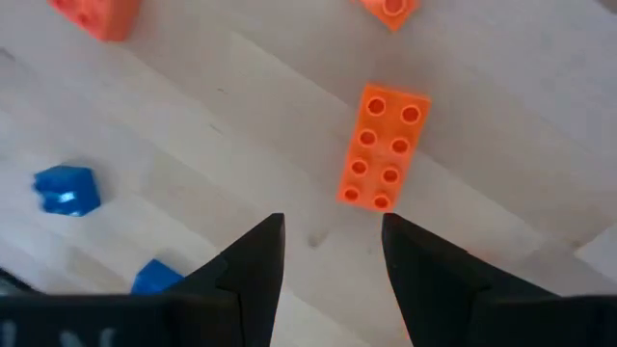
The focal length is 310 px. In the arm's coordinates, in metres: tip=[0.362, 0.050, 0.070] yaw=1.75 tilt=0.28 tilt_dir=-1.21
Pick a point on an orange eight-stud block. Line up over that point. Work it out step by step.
Orange eight-stud block: pixel (383, 146)
Spot straight below the gripper: (359, 164)
Offset right in the picture ≈ 0.011 m
Offset up in the picture ≈ 0.010 m
Picture right, in the arm's axes = (cos(yaw), sin(yaw)) = (cos(1.75), sin(1.75)) = (-0.178, 0.984)
Picture up, in the arm's axes = (-sin(yaw), cos(yaw)) = (-0.984, -0.178)
Move = offset right × picture right + offset up × picture up = 0.011 × (-0.178, 0.984) + 0.010 × (-0.984, -0.178) = (-0.012, 0.009) m
New position = tip + move = (0.362, 0.050) + (-0.012, 0.009) = (0.350, 0.059) m
Length of the move = √((-0.012)² + 0.009²) = 0.015 m
Lined up to begin with (within 0.02 m)? 0.015 < 0.02, so yes
